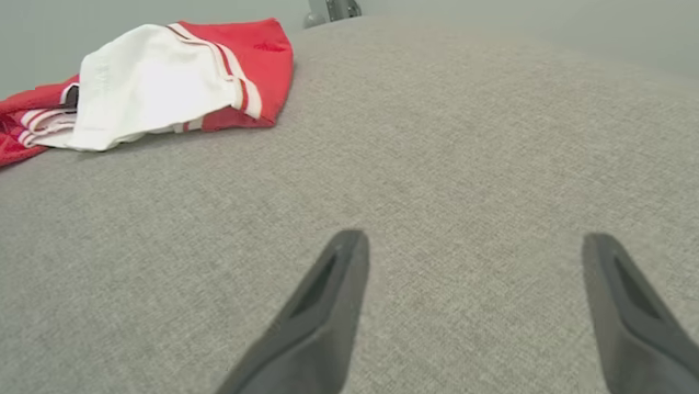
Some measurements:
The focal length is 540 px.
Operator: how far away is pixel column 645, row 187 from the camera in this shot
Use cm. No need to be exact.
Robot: Somewhere near 22 cm.
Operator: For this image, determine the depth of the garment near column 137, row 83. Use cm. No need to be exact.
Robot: Approximately 40 cm.
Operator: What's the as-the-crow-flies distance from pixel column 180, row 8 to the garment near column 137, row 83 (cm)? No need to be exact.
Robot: 55 cm or so.
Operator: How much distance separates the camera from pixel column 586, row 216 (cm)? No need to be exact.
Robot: Maybe 21 cm.
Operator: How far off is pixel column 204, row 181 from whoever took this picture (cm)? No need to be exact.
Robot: It's 31 cm away.
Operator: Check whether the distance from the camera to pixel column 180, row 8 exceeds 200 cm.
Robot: No.
